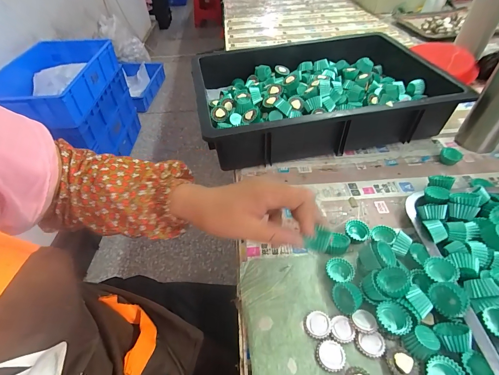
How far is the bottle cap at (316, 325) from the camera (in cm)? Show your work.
Edge pixels: (317, 310), (317, 339)
Physical size ≈ 3.1 cm
Size in the image = 339 - 310 = 29 px
Focal length ≈ 280 px
Distance from the camera = focal length · physical size / size in the image = 280 · 3.1 / 29 = 29.9 cm
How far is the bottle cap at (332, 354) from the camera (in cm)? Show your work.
Edge pixels: (330, 339), (330, 372)
Physical size ≈ 3.3 cm
Size in the image = 372 - 339 = 33 px
Distance from the camera = focal length · physical size / size in the image = 280 · 3.3 / 33 = 28.0 cm
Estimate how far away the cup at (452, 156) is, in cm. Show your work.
Edge pixels: (438, 156), (463, 156)
Physical size ≈ 4.0 cm
Size in the image = 463 - 438 = 25 px
Distance from the camera = focal length · physical size / size in the image = 280 · 4.0 / 25 = 44.8 cm
